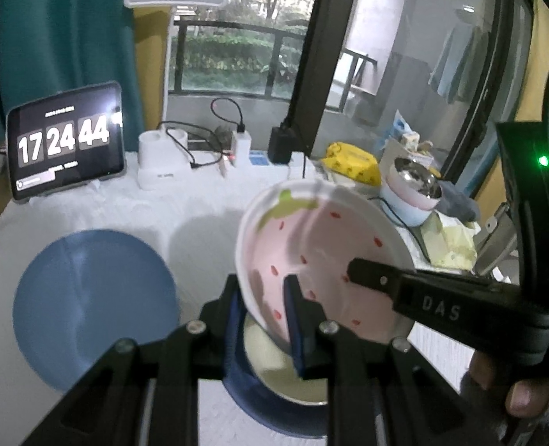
<question>Looking from the camera, how much further away is the tablet clock at pixel (64, 147) than pixel (201, 409) in cm?</question>
<answer>Roughly 11.5 cm</answer>
<question>Of the light blue plate at pixel (95, 307) and the steel bowl at pixel (415, 193), which lies nearer to the camera?</question>
<answer>The light blue plate</answer>
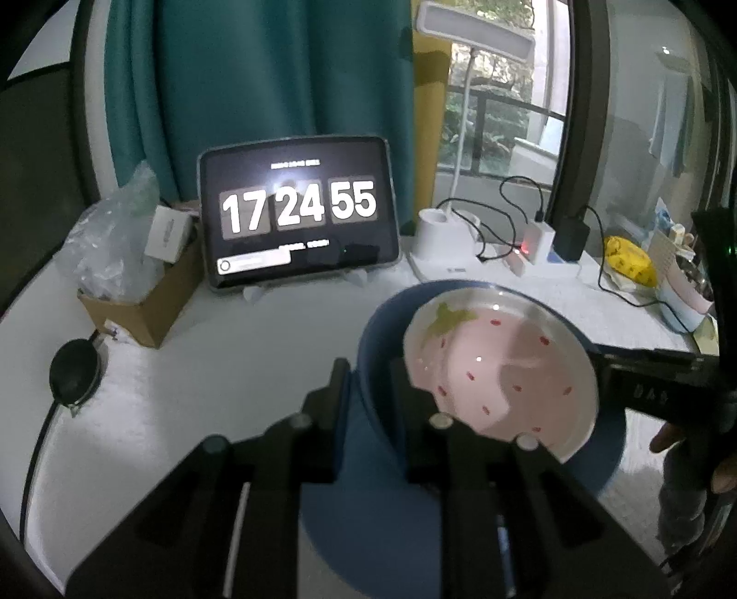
<question>Looking from the camera, how much further away is the tablet clock at pixel (300, 212) than the pink strawberry-pattern bowl at pixel (507, 369) in cm?</question>
<answer>Roughly 14.9 cm</answer>
<question>Of pixel (543, 363) and pixel (541, 415), which lies nearer to the camera?</question>
<answer>Pixel (541, 415)</answer>
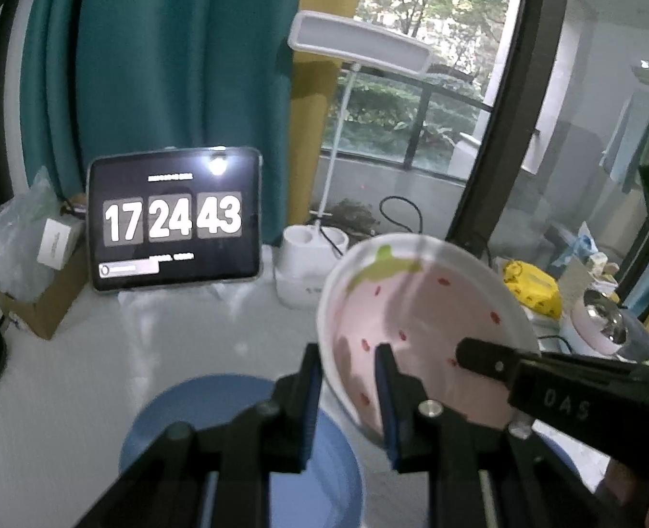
<question>Looking from the camera, how much further away is the tablet at pixel (172, 219) than the pink strawberry-pattern bowl at pixel (421, 319) in cm?</question>
<answer>Roughly 17.2 cm</answer>
<question>Of the blue plate at pixel (212, 402) and pixel (293, 122), which lies nearer to the camera?</question>
<answer>The blue plate at pixel (212, 402)</answer>
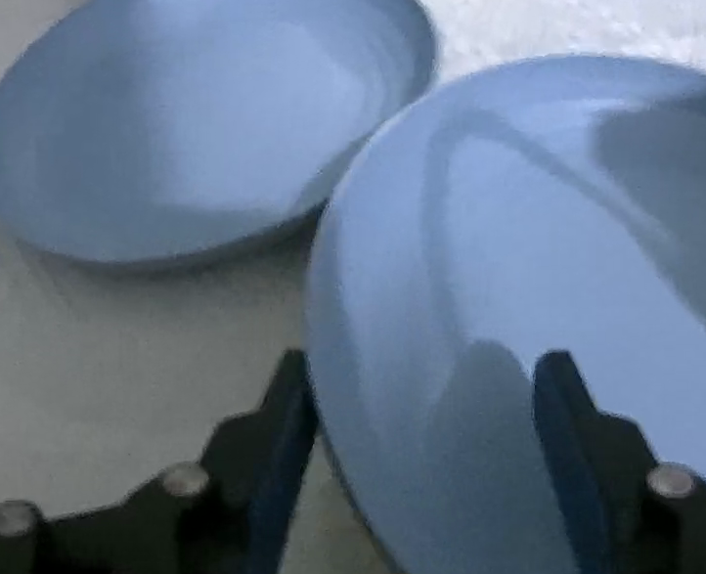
<question>Looking from the camera, how much further away is pixel (35, 212) than pixel (636, 353) in cm?</question>
<answer>Roughly 5.8 cm</answer>
<question>Of pixel (427, 15) and pixel (679, 549), which lies nearer to the camera?</question>
<answer>Pixel (679, 549)</answer>
